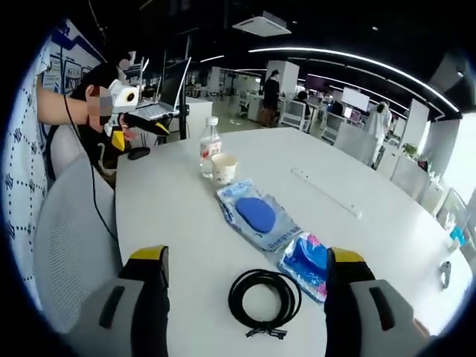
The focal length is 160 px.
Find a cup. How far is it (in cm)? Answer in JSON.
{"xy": [224, 163], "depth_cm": 39.7}
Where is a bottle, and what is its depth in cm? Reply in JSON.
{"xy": [210, 140], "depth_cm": 40.1}
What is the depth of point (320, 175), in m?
0.572
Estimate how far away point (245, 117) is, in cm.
433.4
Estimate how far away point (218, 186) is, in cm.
43.1
